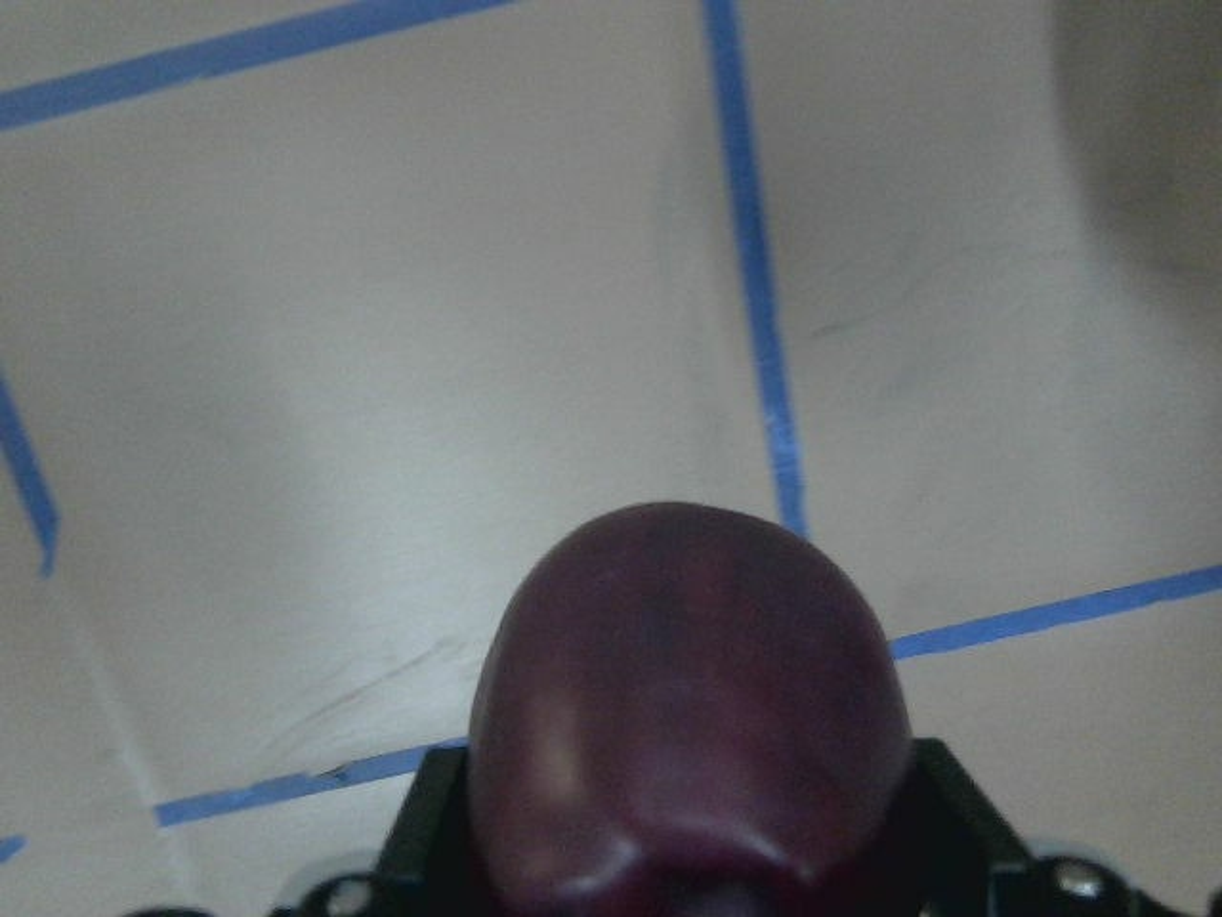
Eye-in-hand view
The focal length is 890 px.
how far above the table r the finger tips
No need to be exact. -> 15 centimeters
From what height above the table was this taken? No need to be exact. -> 28 centimeters
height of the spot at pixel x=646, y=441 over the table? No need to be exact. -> 0 centimeters
